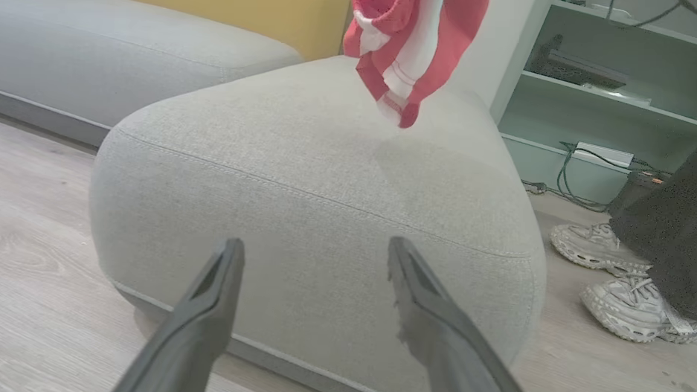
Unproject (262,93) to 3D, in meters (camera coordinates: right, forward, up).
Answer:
(-0.140, 0.580, 0.165)

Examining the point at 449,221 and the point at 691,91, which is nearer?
the point at 449,221

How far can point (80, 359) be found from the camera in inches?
20.23

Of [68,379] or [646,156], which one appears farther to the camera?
[646,156]

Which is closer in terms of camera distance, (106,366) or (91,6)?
(106,366)

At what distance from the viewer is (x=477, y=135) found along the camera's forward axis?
64.6 cm

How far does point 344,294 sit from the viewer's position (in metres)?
0.418

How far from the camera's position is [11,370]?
47.1 centimetres

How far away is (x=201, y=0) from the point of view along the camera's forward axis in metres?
1.389

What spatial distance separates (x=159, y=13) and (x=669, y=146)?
2128 millimetres

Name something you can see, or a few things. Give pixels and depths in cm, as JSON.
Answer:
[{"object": "grey seat", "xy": [314, 171], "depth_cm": 42.7}]

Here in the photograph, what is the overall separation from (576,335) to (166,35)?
1.258 meters

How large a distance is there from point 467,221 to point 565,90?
154.2cm

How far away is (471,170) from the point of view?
47.9cm

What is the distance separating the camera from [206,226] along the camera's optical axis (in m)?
0.425

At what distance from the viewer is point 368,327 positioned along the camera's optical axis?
427 millimetres

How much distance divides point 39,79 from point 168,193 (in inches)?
35.51

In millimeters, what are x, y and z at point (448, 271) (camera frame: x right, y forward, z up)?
(105, 388, -80)
